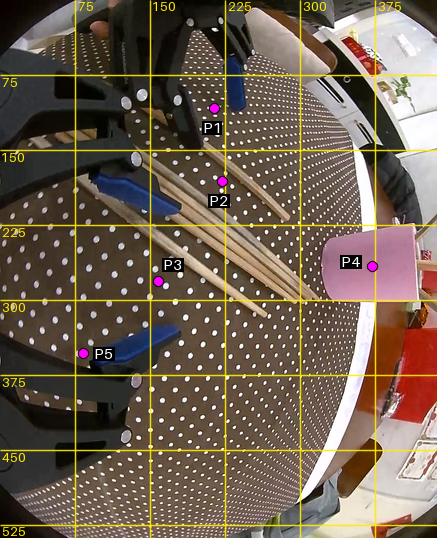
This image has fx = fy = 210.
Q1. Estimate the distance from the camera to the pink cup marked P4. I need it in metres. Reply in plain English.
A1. Relative to the camera, the pink cup marked P4 sits at a depth of 0.165 metres.

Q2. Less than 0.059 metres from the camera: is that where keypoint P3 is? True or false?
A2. false

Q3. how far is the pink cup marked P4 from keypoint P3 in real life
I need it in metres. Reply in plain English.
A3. The real-world distance between keypoint P3 and the pink cup marked P4 is approximately 0.188 metres.

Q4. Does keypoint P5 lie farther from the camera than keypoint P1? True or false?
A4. false

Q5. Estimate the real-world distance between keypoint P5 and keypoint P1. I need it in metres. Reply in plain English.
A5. From keypoint P5 to keypoint P1 it is 0.233 metres.

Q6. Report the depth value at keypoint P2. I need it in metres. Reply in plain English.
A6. The distance from the camera to keypoint P2 is 0.160 metres.

